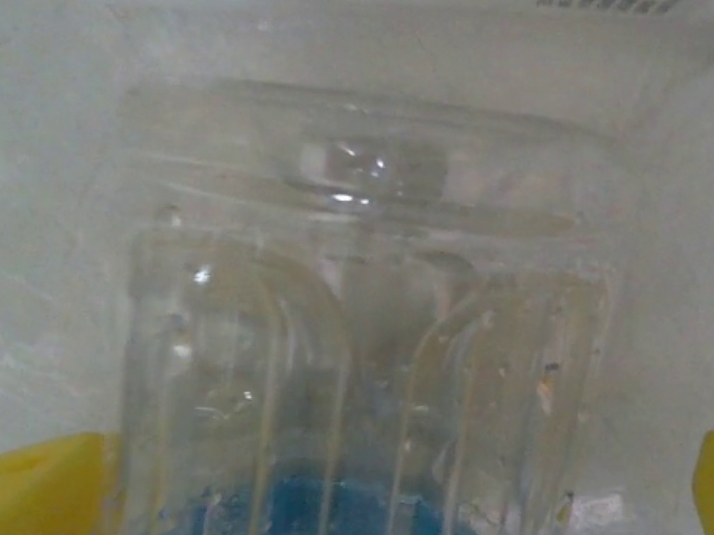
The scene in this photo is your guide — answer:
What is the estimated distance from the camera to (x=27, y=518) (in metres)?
0.075

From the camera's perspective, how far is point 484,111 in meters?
0.110

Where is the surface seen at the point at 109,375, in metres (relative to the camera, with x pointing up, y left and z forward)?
(-0.021, 0.048, 0.123)

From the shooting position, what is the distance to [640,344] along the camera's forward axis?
11.7cm

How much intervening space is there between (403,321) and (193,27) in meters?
0.065

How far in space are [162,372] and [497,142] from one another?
2.93 inches

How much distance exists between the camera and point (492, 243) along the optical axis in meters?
0.113

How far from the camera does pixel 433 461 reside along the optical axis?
0.364 feet

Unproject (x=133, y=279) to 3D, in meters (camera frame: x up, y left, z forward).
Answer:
(-0.002, 0.042, 0.119)

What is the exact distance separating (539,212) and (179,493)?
0.081m

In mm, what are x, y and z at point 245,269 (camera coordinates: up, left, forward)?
(0, 20, 113)

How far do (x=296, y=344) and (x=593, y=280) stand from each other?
58mm

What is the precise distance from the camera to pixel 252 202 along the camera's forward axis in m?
0.113

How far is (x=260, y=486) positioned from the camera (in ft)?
0.352

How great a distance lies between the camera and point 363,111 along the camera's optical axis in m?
0.110

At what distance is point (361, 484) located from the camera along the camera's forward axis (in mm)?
109

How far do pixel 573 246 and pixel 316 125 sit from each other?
0.053 metres

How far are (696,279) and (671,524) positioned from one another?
0.173 ft
